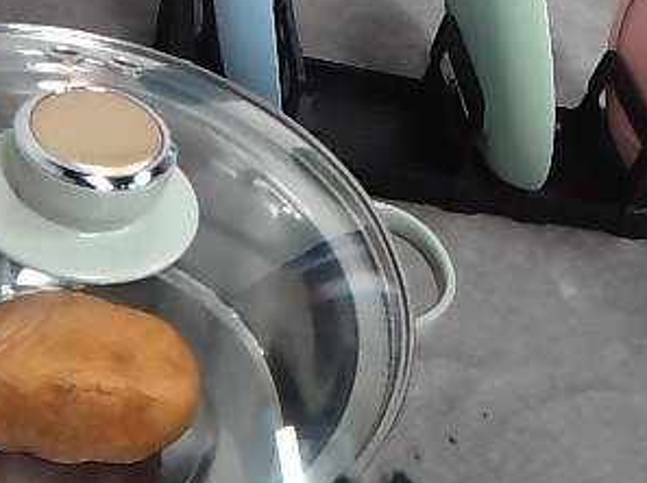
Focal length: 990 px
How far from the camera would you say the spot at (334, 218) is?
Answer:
41 centimeters
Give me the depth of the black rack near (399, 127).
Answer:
68 centimeters
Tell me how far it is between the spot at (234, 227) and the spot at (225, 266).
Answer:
2 centimeters
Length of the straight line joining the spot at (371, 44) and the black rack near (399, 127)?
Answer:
11 centimeters
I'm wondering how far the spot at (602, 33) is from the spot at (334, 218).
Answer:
57 centimeters
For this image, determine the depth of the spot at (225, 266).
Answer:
45 centimeters
